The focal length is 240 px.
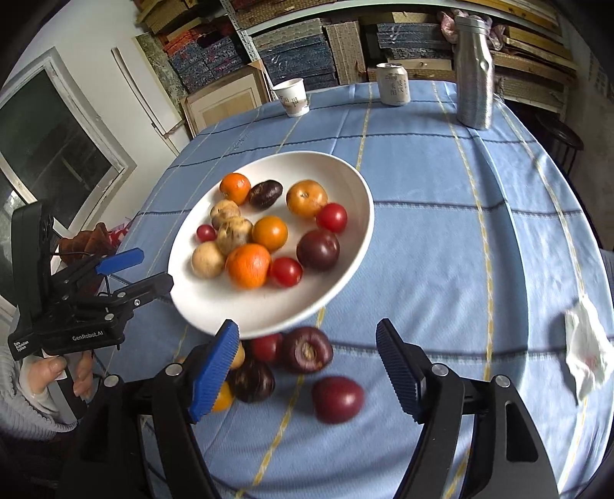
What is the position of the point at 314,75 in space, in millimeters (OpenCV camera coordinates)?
(34, -1072, 1050)

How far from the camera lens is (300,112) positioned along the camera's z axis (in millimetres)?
472

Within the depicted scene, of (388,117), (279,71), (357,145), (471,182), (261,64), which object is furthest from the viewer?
(279,71)

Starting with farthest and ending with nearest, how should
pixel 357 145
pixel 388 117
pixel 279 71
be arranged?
pixel 279 71, pixel 388 117, pixel 357 145

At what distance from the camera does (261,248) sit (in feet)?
0.738

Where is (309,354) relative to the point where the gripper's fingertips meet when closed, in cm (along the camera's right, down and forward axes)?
(0.0, 3.7, 4.9)

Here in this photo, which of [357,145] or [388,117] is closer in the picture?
[357,145]

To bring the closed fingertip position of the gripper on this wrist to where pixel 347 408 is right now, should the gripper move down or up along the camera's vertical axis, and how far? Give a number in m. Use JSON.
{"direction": "down", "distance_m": 0.064}

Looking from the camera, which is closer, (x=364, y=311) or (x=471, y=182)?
(x=364, y=311)

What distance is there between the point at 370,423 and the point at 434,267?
151 millimetres

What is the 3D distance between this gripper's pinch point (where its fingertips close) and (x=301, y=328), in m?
0.064

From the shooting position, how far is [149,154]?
1.140m

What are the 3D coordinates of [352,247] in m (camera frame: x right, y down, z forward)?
(0.040, -0.013, 0.217)

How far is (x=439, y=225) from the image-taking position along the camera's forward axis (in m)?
0.224

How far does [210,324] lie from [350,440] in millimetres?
164

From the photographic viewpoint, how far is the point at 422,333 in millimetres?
177

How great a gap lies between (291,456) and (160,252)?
36.9cm

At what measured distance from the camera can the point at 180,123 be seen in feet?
4.227

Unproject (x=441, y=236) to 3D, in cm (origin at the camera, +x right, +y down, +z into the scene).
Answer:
(13.8, -2.6, 21.7)

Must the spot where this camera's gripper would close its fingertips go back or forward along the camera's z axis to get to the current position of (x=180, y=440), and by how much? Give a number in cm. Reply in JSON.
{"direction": "back", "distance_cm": 8.6}

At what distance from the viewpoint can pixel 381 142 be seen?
330 mm

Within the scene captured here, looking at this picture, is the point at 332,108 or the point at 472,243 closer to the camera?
the point at 472,243

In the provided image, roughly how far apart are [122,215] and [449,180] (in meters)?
1.484

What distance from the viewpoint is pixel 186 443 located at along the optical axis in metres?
0.043

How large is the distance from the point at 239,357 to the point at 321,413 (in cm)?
8.1

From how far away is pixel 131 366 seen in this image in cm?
24.7

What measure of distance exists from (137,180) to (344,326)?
1.505 m
